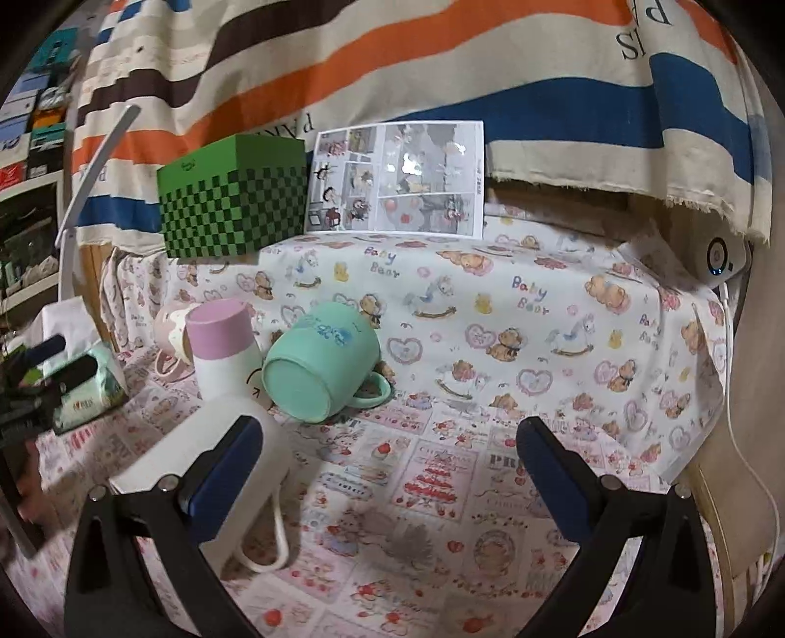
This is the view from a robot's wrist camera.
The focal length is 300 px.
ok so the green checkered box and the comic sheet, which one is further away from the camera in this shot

comic sheet

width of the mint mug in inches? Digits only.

4.5

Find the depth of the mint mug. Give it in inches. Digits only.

8.9

